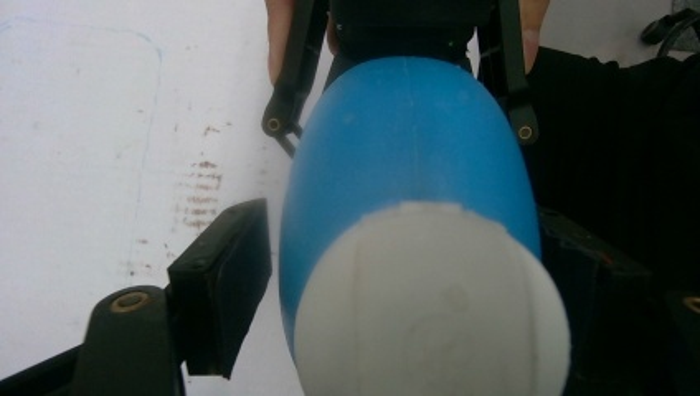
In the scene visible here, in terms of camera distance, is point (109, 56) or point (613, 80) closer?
point (109, 56)

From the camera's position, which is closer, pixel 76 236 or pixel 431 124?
pixel 431 124

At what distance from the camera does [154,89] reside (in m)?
0.344

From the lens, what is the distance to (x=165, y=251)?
33.8 cm

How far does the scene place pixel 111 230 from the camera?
0.341 metres

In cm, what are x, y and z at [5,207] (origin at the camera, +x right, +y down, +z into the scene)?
(-33.3, 0.8, 34.4)

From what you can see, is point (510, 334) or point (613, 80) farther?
point (613, 80)

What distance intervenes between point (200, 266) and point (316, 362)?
0.047 metres

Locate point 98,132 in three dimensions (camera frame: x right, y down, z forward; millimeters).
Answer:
(-244, -64, 344)

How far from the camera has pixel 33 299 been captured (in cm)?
34.1

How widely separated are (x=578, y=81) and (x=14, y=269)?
0.641 metres

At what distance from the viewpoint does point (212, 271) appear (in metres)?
0.088

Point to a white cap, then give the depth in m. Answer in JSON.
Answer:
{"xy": [431, 304], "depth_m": 0.051}

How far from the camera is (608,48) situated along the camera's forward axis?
1.006 meters

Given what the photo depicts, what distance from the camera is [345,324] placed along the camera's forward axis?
5.3cm

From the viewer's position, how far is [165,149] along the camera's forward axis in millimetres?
342

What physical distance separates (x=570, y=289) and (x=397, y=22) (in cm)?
8.6

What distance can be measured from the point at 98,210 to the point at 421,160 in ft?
1.246
